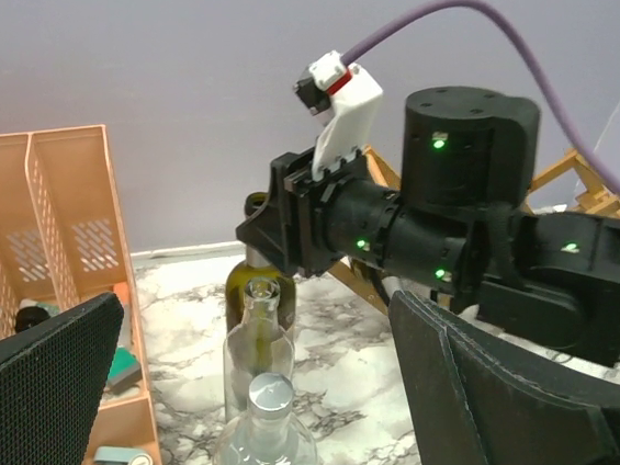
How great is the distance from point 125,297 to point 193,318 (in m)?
0.10

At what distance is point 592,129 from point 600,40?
0.591ft

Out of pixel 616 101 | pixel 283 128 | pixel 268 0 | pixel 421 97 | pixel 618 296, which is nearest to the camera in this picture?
pixel 618 296

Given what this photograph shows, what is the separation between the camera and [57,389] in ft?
0.33

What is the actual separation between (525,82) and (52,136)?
71.5 centimetres

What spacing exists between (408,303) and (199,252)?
69.5 centimetres

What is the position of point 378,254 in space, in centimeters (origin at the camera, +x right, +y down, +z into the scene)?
(4.4, 1.5, 31.9)

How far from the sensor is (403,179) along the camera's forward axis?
0.29 metres

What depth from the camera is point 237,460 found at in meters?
0.37

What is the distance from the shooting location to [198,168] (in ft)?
2.38

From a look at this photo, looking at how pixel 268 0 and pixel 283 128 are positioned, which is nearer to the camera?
pixel 268 0

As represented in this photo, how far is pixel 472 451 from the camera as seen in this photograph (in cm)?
9.4

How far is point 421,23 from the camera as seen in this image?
684mm

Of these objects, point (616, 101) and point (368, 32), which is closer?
point (368, 32)

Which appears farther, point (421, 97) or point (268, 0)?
point (268, 0)

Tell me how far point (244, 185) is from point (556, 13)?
0.54m

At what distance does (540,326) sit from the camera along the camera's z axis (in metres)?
0.26

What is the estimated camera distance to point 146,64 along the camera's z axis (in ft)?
2.00

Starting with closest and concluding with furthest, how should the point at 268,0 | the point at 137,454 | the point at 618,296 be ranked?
the point at 618,296 < the point at 137,454 < the point at 268,0

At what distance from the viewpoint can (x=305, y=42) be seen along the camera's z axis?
65.2 cm

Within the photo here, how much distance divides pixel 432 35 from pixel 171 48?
1.218ft

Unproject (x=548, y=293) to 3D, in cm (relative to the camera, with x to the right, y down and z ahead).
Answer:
(12.4, 3.2, 25.4)

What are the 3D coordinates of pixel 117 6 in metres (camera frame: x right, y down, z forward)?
(-0.230, -0.271, 0.556)
